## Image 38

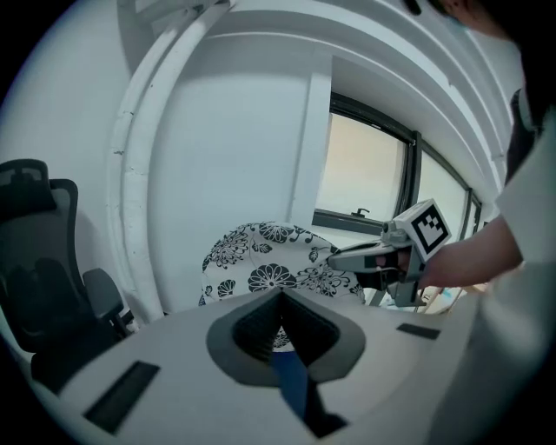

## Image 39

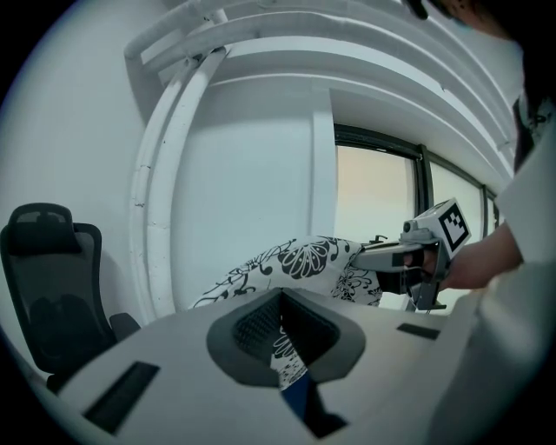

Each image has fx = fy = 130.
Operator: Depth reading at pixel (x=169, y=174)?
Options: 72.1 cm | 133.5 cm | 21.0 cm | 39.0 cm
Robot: 39.0 cm
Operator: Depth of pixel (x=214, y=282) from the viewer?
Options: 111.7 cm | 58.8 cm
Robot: 58.8 cm
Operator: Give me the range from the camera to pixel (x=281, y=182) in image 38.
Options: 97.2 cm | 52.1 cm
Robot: 52.1 cm
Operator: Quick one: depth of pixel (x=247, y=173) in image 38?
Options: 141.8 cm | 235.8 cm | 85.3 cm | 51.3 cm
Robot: 51.3 cm
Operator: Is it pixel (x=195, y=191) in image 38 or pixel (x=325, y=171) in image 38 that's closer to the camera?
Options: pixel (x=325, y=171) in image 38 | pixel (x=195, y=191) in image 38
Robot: pixel (x=195, y=191) in image 38
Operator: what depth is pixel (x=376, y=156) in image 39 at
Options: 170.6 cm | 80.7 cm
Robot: 80.7 cm
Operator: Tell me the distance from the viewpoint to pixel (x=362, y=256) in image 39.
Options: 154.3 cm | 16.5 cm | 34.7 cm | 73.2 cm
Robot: 16.5 cm
